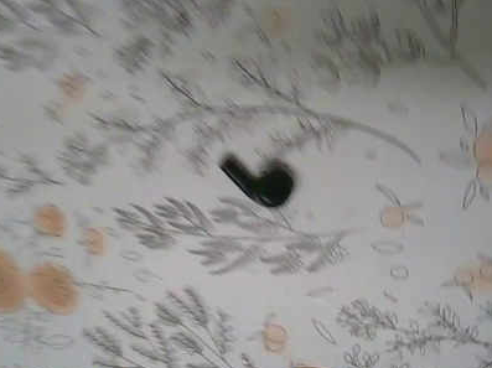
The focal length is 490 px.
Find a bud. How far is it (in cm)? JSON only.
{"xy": [258, 180], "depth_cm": 20.3}
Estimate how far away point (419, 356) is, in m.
0.197
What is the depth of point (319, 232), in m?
0.200
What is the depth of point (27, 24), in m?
0.226
